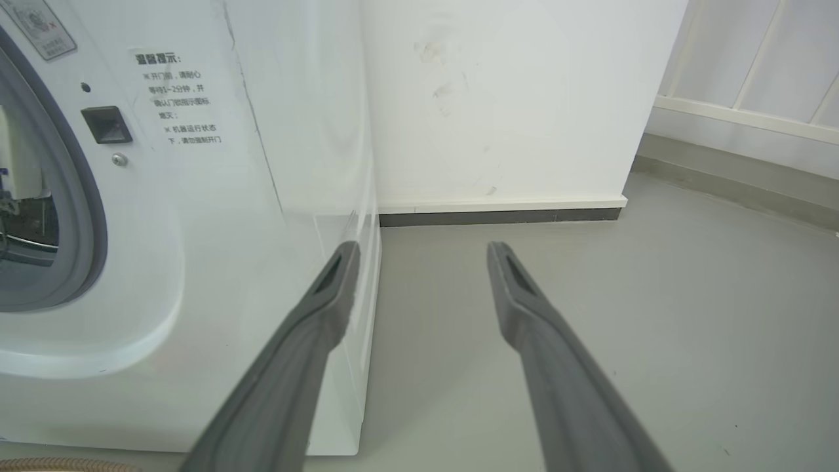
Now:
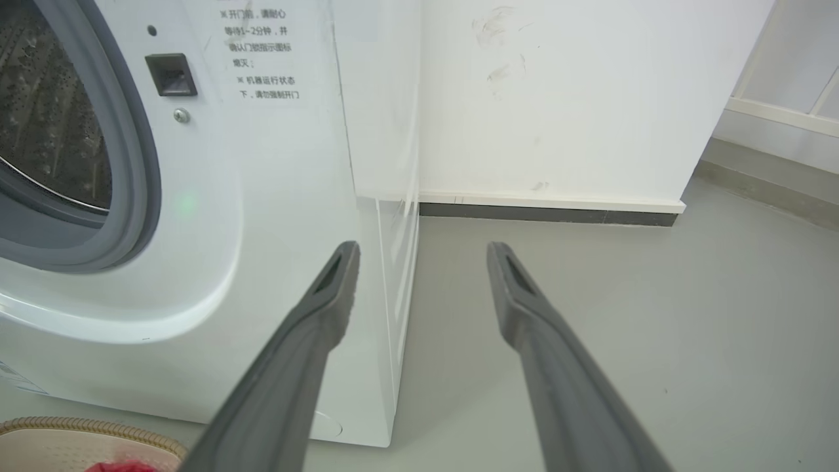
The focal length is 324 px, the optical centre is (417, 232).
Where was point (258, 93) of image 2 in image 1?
[184, 139]
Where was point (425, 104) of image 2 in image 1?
[376, 120]
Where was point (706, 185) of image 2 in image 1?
[648, 179]
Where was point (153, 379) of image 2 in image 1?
[114, 410]
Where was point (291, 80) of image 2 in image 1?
[212, 127]
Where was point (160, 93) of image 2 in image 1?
[97, 141]
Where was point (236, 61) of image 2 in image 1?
[161, 114]
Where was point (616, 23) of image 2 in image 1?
[545, 39]
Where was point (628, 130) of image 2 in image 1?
[567, 135]
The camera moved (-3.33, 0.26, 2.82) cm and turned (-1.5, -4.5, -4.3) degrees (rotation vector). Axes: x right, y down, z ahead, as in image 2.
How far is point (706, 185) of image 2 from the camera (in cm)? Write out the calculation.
Match in image 1: (648, 179)
Lens distortion: too large to triangulate
Depth by eye ≈ 103.7 cm
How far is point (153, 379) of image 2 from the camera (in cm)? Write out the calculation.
Match in image 1: (114, 410)
Lens distortion: too large to triangulate
Depth by eye ≈ 37.0 cm
